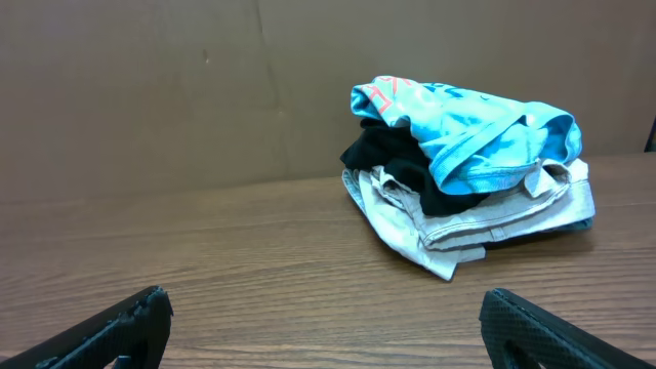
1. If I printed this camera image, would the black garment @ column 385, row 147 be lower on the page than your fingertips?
No.
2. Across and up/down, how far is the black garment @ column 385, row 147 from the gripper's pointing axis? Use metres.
Move 0.077 m to the right and 0.066 m down.
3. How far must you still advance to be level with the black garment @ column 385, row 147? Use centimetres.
34.2 cm from the fingertips.
